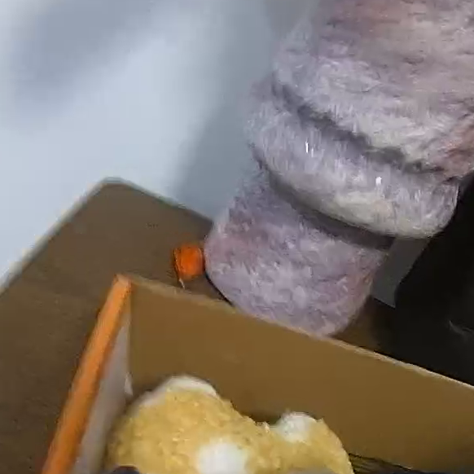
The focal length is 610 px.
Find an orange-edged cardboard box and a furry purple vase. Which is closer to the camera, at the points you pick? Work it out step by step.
Orange-edged cardboard box: at (396, 413), depth ≈ 29.4 cm
Furry purple vase: at (378, 104), depth ≈ 26.7 cm
Comparison: 26.7 < 29.4
Closer to the camera: furry purple vase
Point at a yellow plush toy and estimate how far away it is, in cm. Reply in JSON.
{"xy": [183, 435], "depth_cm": 20.7}
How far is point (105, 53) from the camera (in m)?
0.390
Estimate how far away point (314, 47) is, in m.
0.270
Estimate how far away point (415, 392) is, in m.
0.287
